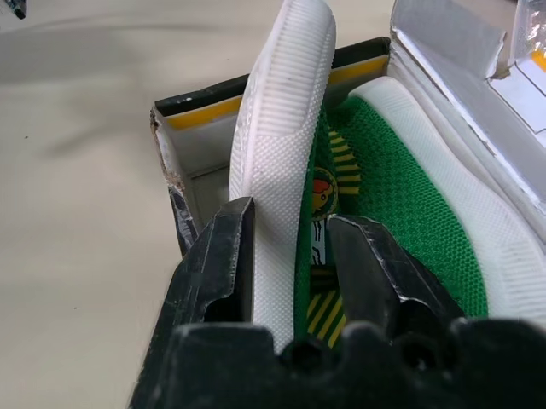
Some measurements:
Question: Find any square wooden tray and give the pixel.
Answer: not in frame

Question: Point (258, 296) is how far from the camera? Use centimeters.
Answer: approx. 10.7 centimeters

